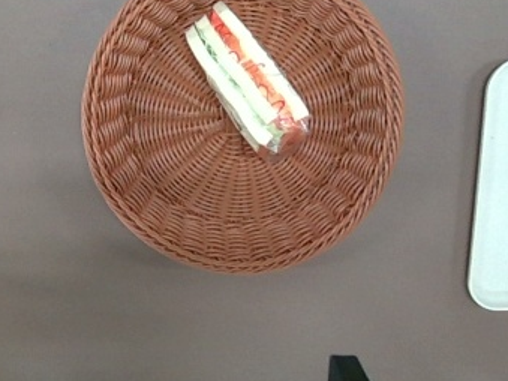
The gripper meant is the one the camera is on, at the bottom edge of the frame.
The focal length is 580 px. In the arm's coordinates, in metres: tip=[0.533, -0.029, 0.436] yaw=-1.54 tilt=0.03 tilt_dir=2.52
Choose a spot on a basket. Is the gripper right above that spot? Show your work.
Basket: pixel (156, 185)
Where the gripper would land: (198, 148)
Error right in the picture ≈ -0.042 m
Error up in the picture ≈ -0.037 m
Picture right, in the arm's axes = (cos(yaw), sin(yaw)) = (cos(-1.54), sin(-1.54)) = (0.031, -1.000)
Picture up, in the arm's axes = (-sin(yaw), cos(yaw)) = (1.000, 0.031)
Move = error right * picture right + error up * picture up = -0.042 * (0.031, -1.000) + (-0.037) * (1.000, 0.031) = (-0.038, 0.041) m
Target = tip + move = (0.533, -0.029) + (-0.038, 0.041) = (0.495, 0.012) m
Distance to move = sqrt((-0.038)^2 + 0.041^2) = 0.056 m
Lined up (within 0.02 m)? 0.056 >= 0.02, so no
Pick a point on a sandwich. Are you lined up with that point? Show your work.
Sandwich: pixel (245, 80)
Where the gripper would land: (198, 148)
Error right in the picture ≈ 0.041 m
Error up in the picture ≈ 0.069 m
Picture right, in the arm's axes = (cos(yaw), sin(yaw)) = (cos(-1.54), sin(-1.54)) = (0.031, -1.000)
Picture up, in the arm's axes = (-sin(yaw), cos(yaw)) = (1.000, 0.031)
Move = error right * picture right + error up * picture up = 0.041 * (0.031, -1.000) + 0.069 * (1.000, 0.031) = (0.070, -0.039) m
Target = tip + move = (0.533, -0.029) + (0.070, -0.039) = (0.603, -0.068) m
Distance to move = sqrt(0.070^2 + (-0.039)^2) = 0.080 m
Lined up (within 0.02 m)? 0.080 >= 0.02, so no
